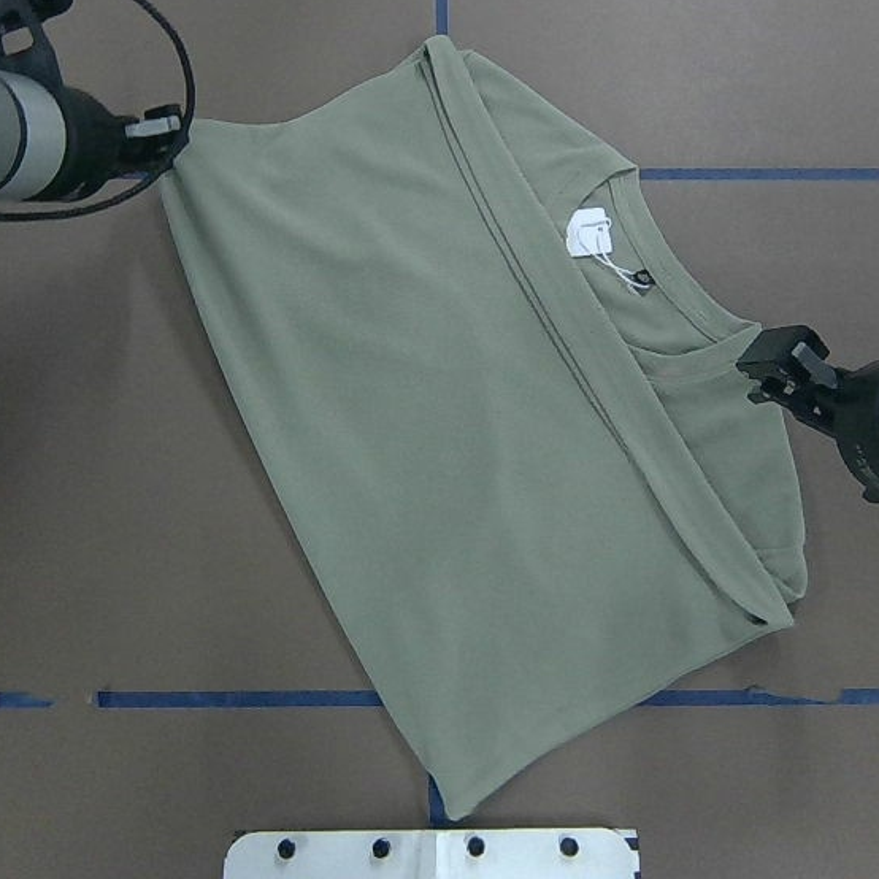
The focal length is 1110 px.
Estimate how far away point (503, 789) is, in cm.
72.1
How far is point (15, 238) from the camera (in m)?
0.872
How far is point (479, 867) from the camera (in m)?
0.709
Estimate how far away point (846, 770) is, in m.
0.744
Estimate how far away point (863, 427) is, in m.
0.534
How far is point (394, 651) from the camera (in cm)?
75.4
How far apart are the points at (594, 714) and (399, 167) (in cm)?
43.6
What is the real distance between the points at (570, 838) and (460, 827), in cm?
7.1
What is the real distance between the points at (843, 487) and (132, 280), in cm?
56.0
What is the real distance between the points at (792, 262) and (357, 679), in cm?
45.5
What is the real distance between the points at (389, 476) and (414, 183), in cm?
23.7
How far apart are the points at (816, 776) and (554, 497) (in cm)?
25.2
